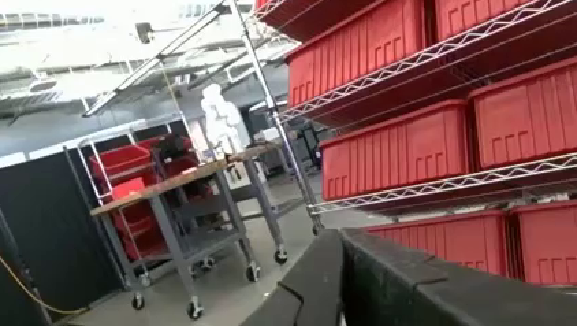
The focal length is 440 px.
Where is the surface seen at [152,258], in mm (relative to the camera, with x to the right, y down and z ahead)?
(-1298, 908, 4240)

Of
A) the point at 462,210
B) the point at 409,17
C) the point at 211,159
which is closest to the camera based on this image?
the point at 409,17

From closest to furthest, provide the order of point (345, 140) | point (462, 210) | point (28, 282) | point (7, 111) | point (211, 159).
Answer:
1. point (462, 210)
2. point (345, 140)
3. point (211, 159)
4. point (28, 282)
5. point (7, 111)

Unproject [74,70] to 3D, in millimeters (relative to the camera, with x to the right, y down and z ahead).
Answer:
(-2384, -1028, 4976)

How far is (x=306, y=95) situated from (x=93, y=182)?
3.737 metres

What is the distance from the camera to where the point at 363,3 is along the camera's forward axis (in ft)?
4.353

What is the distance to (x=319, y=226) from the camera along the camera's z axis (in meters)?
1.538

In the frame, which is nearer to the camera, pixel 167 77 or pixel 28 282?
pixel 28 282

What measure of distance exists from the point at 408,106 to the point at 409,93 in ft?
0.301

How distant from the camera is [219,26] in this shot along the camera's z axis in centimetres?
534.7

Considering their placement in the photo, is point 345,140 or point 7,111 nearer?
point 345,140

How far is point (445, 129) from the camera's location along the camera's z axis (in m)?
1.213

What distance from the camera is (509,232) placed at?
1.226 metres

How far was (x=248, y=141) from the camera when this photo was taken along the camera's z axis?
370.5cm

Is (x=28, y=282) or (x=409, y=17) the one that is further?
(x=28, y=282)

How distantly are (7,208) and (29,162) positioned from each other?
488 mm

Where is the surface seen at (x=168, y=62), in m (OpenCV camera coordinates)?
(-1.400, -1.176, 5.233)

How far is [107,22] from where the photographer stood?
4.785 meters

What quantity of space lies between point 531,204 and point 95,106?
16.551ft

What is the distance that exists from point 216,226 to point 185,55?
2344 millimetres

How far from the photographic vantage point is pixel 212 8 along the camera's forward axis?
4.971 metres

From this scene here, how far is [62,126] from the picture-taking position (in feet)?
16.993

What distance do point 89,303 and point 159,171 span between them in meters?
1.509
